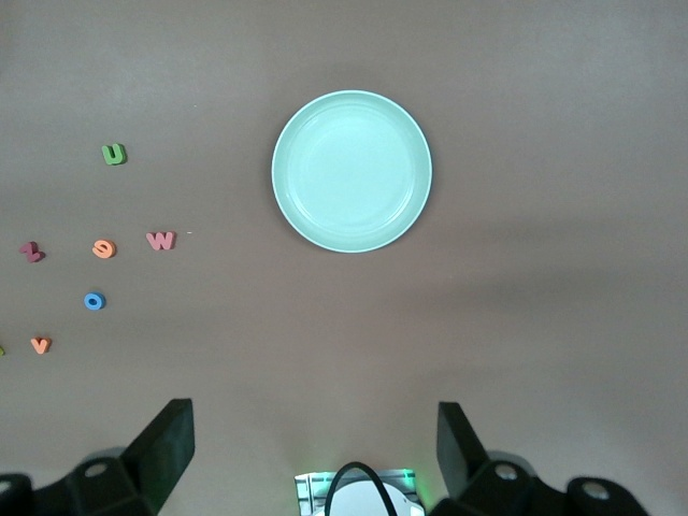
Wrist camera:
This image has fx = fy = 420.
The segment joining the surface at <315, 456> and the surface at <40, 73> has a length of 26.0 inches.
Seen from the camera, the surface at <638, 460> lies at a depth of 26.6 inches.
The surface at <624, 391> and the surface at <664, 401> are 2.7 inches apart.
